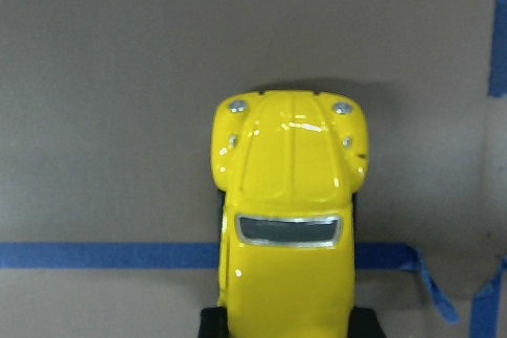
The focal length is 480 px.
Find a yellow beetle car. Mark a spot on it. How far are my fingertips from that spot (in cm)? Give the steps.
Where the fingertips would meet: at (292, 332), depth ≈ 16.0 cm
Yellow beetle car: at (290, 149), depth ≈ 13.8 cm
Ahead = object depth - fingertip depth = 13.8 - 16.0 = -2.2 cm
Right of the fingertips ≈ -0.2 cm
Down from the fingertips ≈ -6.1 cm
Straight-line distance = sqrt(ahead^2 + right^2 + down^2) = sqrt((-2.2)^2 + (-0.2)^2 + (-6.1)^2) = 6.5 cm
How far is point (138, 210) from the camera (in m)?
0.173
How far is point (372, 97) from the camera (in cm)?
16.4
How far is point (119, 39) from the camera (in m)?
0.163
